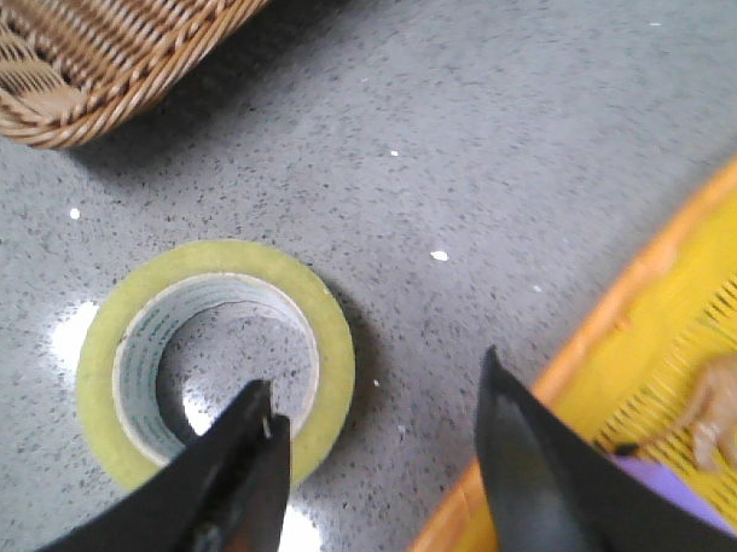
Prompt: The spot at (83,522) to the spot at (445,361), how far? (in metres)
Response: Somewhere around 0.180 metres.

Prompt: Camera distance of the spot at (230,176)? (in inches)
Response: Close to 12.3 inches.

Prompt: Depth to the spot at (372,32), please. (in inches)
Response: I'd say 13.2 inches.

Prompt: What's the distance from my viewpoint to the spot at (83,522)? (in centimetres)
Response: 27.2 centimetres, roughly.

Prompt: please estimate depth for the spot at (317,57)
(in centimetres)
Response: 33.0 centimetres, roughly.

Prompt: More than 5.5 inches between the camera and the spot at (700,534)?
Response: No

